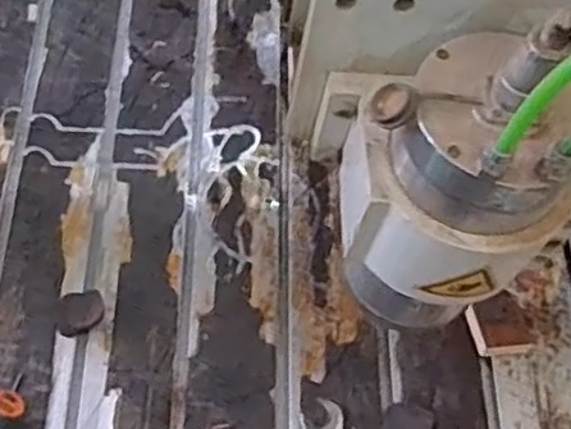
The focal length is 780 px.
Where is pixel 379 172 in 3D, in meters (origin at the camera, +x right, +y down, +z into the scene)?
(0.053, -0.025, 0.462)

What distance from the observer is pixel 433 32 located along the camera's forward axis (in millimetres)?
463

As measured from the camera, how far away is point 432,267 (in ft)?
1.641

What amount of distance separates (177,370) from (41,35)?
1.485 ft

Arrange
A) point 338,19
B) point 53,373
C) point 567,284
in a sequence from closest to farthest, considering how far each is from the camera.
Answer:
point 338,19, point 53,373, point 567,284

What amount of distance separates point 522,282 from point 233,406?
32.9cm

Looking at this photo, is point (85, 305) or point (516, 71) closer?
point (516, 71)

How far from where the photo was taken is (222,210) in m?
0.850

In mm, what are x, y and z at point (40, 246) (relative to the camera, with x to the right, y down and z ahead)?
(-258, 34, 803)

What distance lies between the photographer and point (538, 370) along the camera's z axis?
808mm

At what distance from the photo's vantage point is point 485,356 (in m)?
0.805

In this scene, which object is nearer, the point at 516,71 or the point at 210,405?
the point at 516,71

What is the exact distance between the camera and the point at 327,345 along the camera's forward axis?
0.793 m

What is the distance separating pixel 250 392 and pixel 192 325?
0.285ft

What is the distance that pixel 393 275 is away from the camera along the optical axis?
1.674ft

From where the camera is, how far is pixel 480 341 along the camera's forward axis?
0.804m

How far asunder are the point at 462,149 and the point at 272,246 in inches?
17.42

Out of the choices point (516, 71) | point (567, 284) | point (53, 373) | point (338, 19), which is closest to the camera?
point (516, 71)

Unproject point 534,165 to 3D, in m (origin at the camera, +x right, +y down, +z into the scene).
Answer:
(0.123, -0.025, 0.410)

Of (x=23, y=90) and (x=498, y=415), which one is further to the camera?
(x=23, y=90)

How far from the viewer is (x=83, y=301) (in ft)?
2.560

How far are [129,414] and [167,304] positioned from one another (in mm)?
117

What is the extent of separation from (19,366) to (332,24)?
0.478 meters
